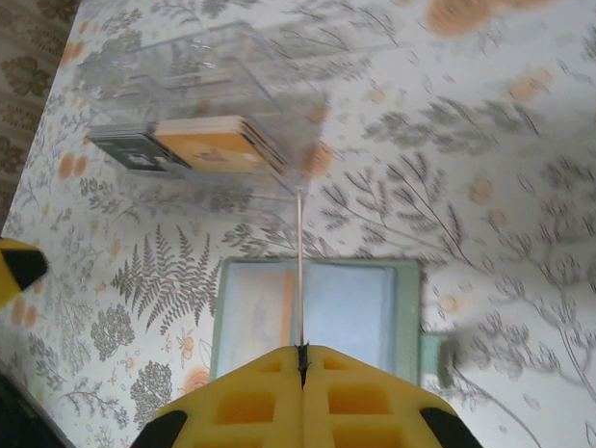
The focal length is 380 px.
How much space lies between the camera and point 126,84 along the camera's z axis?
0.460 m

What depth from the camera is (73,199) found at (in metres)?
0.479

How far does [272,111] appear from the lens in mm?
318

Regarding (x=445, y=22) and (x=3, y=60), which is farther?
(x=3, y=60)

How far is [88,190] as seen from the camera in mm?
462

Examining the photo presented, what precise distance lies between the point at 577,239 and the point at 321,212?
0.491 feet

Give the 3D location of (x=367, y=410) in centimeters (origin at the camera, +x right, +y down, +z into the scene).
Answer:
(1.3, 3.6, 7.3)

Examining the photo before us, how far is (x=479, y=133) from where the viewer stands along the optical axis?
221 mm

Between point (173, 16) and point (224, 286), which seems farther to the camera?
point (173, 16)

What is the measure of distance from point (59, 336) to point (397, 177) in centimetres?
41.7

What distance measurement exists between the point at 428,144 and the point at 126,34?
0.453m

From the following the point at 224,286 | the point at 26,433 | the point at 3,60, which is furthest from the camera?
the point at 3,60

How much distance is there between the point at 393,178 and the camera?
0.245 m

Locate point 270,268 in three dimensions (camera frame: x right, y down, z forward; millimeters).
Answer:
(-20, 32, 273)

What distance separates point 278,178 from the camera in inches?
10.09

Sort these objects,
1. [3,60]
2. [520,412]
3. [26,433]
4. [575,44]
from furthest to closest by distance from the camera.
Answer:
[3,60]
[26,433]
[575,44]
[520,412]

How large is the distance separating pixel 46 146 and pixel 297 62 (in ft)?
1.480

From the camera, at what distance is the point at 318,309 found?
24.5cm

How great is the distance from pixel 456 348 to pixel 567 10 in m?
0.199

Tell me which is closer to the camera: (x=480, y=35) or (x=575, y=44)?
(x=575, y=44)

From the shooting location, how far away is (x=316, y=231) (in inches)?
10.58

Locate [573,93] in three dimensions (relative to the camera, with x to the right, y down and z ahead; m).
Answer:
(0.147, -0.070, 0.199)

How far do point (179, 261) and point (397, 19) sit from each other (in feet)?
0.870
